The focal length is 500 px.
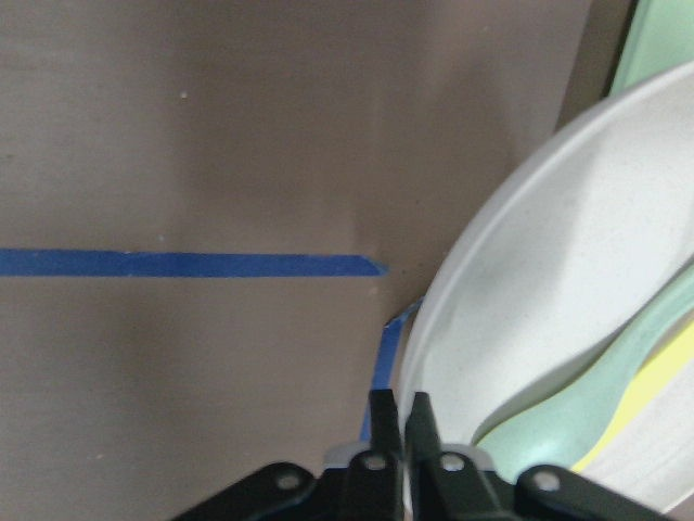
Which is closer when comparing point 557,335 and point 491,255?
point 491,255

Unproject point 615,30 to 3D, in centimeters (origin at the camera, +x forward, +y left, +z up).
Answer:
(23.2, -12.3, 10.7)

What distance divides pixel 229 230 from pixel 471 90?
0.119m

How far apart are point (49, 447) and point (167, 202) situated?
0.114m

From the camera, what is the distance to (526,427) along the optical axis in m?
0.192

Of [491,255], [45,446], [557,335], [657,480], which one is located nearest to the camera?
[491,255]

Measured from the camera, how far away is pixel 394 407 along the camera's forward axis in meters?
0.147

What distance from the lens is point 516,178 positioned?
0.473 ft

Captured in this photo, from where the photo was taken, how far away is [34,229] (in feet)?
0.571

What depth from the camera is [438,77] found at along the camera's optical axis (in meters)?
0.209

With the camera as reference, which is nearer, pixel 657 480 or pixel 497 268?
pixel 497 268

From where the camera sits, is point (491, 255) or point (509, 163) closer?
point (491, 255)

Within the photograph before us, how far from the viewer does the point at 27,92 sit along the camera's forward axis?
16.0 cm

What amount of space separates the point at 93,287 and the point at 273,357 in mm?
80

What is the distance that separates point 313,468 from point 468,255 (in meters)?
0.167

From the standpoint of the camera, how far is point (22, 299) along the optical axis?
0.181 m

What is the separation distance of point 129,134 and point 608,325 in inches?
7.36

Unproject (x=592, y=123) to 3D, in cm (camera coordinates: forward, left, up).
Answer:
(14.0, -6.8, 3.9)

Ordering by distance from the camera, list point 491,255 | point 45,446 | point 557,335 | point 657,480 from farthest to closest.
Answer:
point 657,480 > point 45,446 > point 557,335 > point 491,255

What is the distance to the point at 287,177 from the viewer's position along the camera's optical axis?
201 millimetres

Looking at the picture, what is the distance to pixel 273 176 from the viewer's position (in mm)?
199

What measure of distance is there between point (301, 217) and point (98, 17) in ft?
0.321

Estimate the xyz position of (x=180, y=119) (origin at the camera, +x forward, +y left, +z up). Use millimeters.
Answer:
(179, 60, 51)
